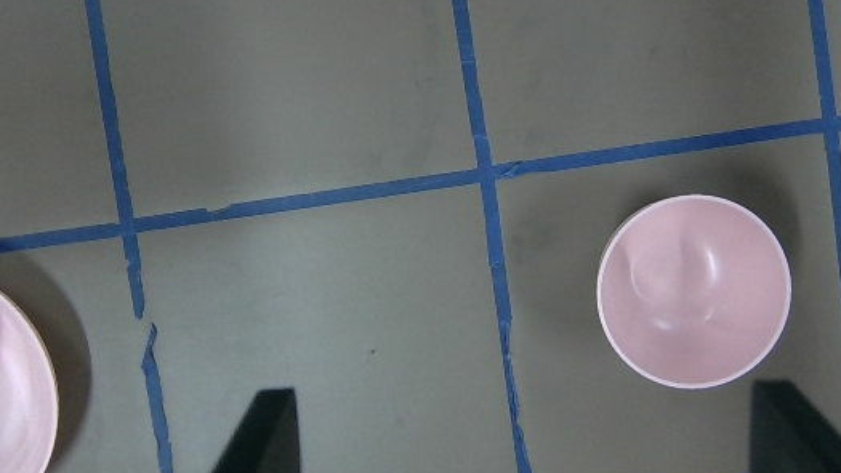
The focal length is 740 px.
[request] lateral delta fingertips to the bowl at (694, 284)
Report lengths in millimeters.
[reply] right 141 mm
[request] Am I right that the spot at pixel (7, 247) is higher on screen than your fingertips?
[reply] yes
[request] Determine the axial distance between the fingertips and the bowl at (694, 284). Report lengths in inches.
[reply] 13.3 in
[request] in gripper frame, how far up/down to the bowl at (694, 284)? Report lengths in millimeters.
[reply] down 80 mm
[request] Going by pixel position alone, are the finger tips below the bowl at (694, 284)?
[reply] yes
